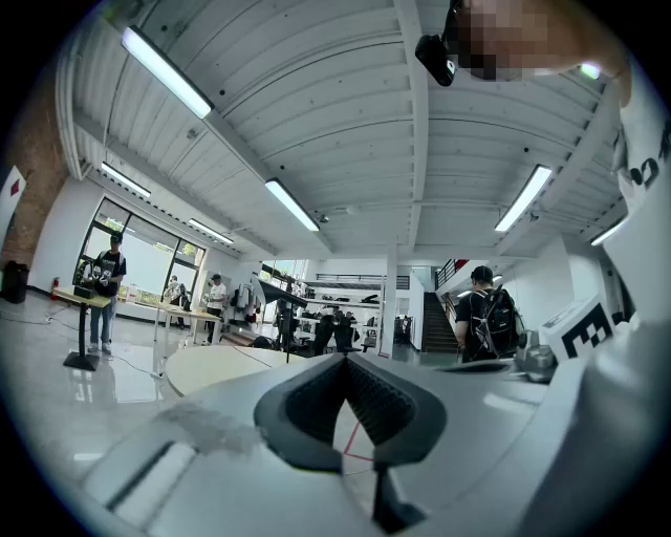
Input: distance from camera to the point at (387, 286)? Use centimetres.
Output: ~270 cm
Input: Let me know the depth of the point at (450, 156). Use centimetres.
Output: ~107 cm
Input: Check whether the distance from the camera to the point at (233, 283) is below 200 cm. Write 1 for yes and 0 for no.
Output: 0
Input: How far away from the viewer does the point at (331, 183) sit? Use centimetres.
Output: ~166 cm
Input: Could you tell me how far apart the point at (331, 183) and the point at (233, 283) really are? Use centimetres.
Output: ~383 cm
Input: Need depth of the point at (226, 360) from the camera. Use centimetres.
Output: ~69 cm
